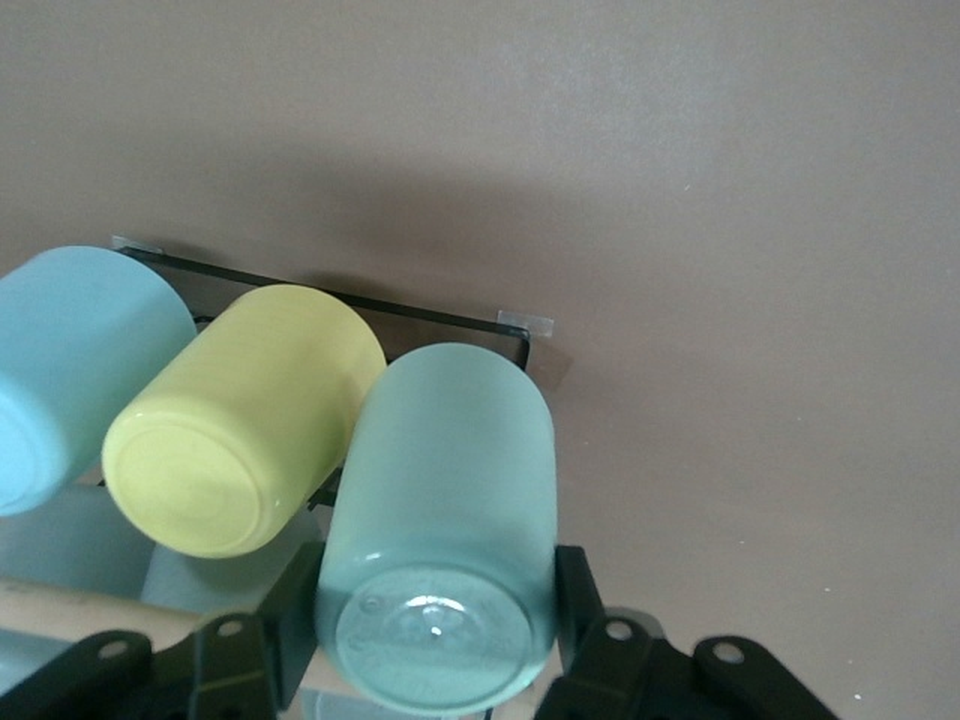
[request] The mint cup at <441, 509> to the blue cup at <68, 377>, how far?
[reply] 134 mm
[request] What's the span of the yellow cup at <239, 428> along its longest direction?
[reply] 101 mm
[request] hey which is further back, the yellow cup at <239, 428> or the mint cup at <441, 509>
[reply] the yellow cup
